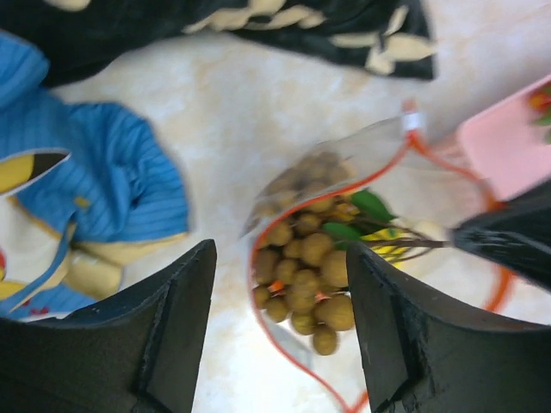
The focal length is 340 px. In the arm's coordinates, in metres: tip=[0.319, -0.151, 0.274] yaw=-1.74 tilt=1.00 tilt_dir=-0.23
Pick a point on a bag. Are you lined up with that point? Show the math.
Bag: pixel (375, 36)
Spot straight below the gripper: (268, 249)
Gap right in the picture ≈ 0.139 m
Gap up in the picture ≈ 0.264 m
Picture right, in the arm's axes = (cos(yaw), sin(yaw)) = (cos(-1.74), sin(-1.74)) = (-0.168, -0.986)
Picture up, in the arm's axes = (-sin(yaw), cos(yaw)) = (0.986, -0.168)
Move = gap right · picture right + gap up · picture up = 0.139 · (-0.168, -0.986) + 0.264 · (0.986, -0.168) = (0.237, -0.181) m
Target = tip + move = (0.319, -0.151) + (0.237, -0.181) = (0.556, -0.332) m
Length of the move = √(0.237² + (-0.181)²) = 0.298 m
Lined up (within 0.02 m)? 0.298 ≥ 0.02, so no
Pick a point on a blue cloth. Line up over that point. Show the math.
Blue cloth: pixel (115, 168)
Spot straight below the gripper: (268, 249)
Gap right in the picture ≈ -0.158 m
Gap up in the picture ≈ 0.086 m
Picture right, in the arm's axes = (cos(yaw), sin(yaw)) = (cos(-1.74), sin(-1.74)) = (-0.168, -0.986)
Picture up, in the arm's axes = (-sin(yaw), cos(yaw)) = (0.986, -0.168)
Move = gap right · picture right + gap up · picture up = -0.158 · (-0.168, -0.986) + 0.086 · (0.986, -0.168) = (0.111, 0.141) m
Target = tip + move = (0.319, -0.151) + (0.111, 0.141) = (0.430, -0.010) m
Length of the move = √(0.111² + 0.141²) = 0.179 m
Lined up before the move (within 0.02 m)? 0.179 ≥ 0.02, so no
